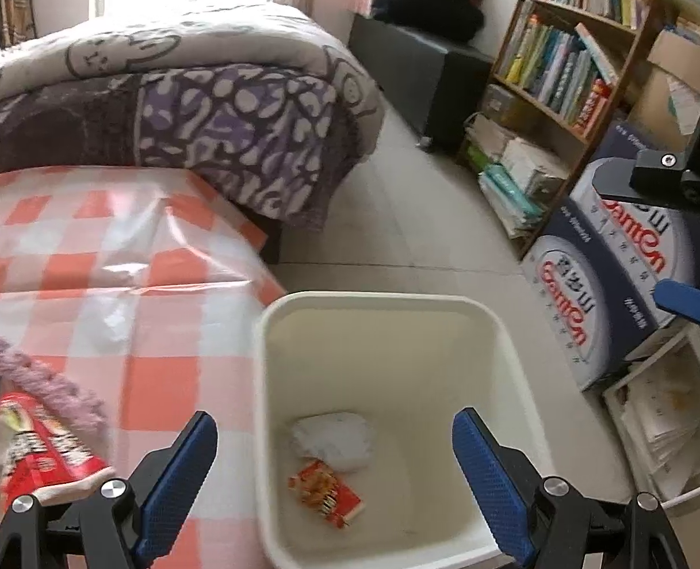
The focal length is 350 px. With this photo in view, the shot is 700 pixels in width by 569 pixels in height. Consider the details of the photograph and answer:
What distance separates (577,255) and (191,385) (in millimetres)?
748

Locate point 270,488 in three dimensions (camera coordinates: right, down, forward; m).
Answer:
(-0.047, 0.119, 0.181)

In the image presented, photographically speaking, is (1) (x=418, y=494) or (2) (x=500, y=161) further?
(2) (x=500, y=161)

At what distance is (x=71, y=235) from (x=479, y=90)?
113.2cm

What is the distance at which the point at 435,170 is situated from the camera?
1.102 m

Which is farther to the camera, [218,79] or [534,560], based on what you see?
[218,79]

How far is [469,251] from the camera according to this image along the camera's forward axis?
0.836m

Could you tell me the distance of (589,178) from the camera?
2.023 ft

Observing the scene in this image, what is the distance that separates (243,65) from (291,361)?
41.5cm

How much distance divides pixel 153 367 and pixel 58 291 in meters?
0.132

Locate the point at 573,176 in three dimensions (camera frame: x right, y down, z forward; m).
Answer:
(0.502, -0.258, 0.661)

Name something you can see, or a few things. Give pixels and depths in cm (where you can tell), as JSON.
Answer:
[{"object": "crumpled white tissue", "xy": [334, 441], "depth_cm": 41.1}, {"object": "red-and-white snack wrapper", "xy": [46, 450], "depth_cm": 12.5}, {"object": "purple knitted strip", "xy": [49, 384], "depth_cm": 17.8}, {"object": "bookshelf", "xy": [567, 53]}, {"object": "pink-and-white checked cloth", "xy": [72, 266], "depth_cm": 25.4}, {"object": "small red packet", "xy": [325, 493], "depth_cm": 37.4}]

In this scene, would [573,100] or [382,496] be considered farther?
[573,100]

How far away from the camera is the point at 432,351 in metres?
0.353

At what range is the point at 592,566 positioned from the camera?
0.371 metres

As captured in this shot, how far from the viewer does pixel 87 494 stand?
0.126 meters

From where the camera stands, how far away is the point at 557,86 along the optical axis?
722 millimetres

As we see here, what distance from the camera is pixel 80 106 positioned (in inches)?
13.60
